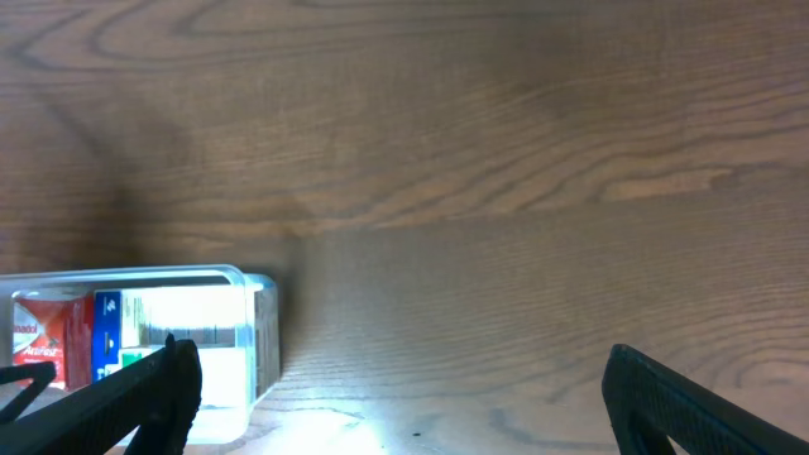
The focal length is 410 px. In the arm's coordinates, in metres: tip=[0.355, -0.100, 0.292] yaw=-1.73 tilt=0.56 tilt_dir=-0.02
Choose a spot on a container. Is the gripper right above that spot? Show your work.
Container: at (209, 303)
Where the gripper would land: (430, 303)
Error right in the image ≈ -0.203 m
Error up in the image ≈ -0.001 m
Image right, in the arm's axes = (cos(yaw), sin(yaw)) = (cos(-1.73), sin(-1.73)) = (-0.159, -0.987)
Image up, in the arm's axes = (-sin(yaw), cos(yaw)) = (0.987, -0.159)
Move = error right * image right + error up * image up = -0.203 * (-0.159, -0.987) + (-0.001) * (0.987, -0.159) = (0.031, 0.201) m
Goal = tip + move = (0.355, -0.100) + (0.031, 0.201) = (0.386, 0.101) m
Length of the move = sqrt(0.031^2 + 0.201^2) = 0.203 m
Lined up (within 0.02 m)? 0.203 >= 0.02, so no
